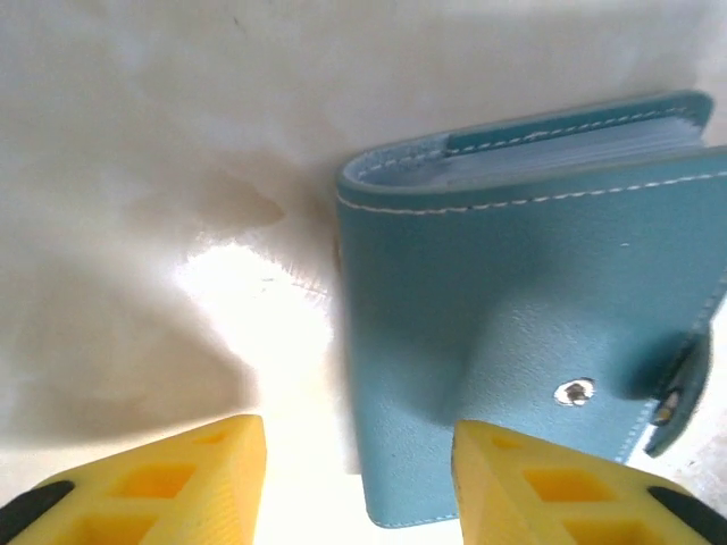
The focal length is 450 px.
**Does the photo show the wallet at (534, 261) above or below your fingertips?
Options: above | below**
above

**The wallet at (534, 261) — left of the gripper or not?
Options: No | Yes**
No

